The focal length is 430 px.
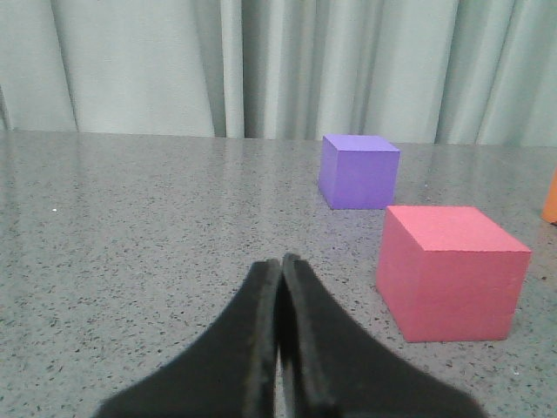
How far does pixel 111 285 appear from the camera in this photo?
0.276 metres

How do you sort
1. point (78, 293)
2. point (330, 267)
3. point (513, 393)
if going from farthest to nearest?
point (330, 267)
point (78, 293)
point (513, 393)

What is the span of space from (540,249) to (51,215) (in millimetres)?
411

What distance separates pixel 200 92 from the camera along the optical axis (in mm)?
631

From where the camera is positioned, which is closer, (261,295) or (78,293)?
(261,295)

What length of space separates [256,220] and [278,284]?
273 millimetres

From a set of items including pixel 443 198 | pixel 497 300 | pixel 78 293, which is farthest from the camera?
pixel 443 198

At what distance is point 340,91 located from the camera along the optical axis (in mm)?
653

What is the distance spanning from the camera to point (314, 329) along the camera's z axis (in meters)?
0.080

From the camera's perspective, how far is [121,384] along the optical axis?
203mm

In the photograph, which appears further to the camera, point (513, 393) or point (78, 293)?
point (78, 293)

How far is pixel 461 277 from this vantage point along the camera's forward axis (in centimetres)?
22.9

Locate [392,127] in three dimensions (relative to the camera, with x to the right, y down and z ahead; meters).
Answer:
(0.181, -0.100, 0.687)

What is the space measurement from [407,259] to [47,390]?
0.192 m

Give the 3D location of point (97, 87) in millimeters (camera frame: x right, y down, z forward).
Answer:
(-261, -146, 616)

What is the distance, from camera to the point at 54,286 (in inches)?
10.74

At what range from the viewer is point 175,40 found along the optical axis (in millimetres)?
599

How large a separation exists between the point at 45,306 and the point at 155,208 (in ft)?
0.486

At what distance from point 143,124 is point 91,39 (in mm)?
131

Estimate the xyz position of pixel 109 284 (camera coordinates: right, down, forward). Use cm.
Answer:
(-11.0, 6.1, 27.7)

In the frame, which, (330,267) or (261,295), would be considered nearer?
(261,295)

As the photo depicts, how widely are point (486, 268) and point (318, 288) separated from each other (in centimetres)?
16.3

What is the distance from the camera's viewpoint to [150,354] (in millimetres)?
221
